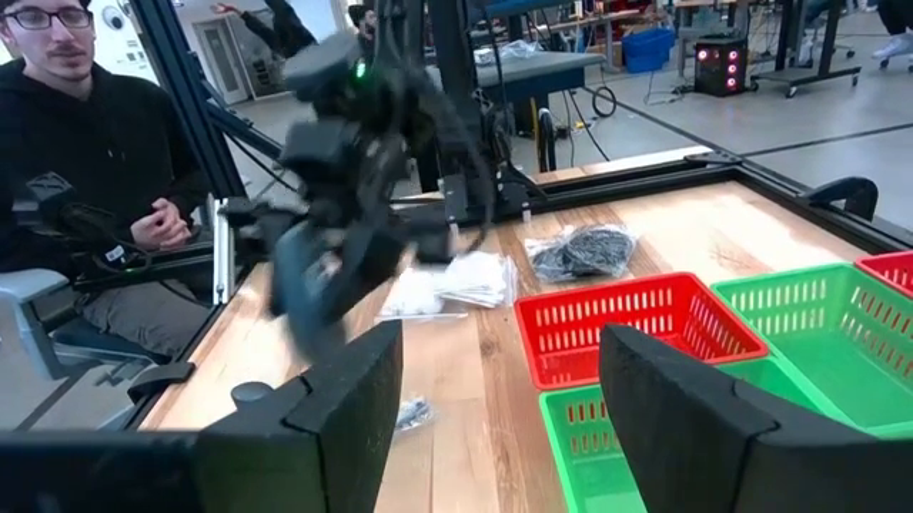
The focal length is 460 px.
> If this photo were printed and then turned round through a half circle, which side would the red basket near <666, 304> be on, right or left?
left
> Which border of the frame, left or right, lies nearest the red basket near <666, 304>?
right
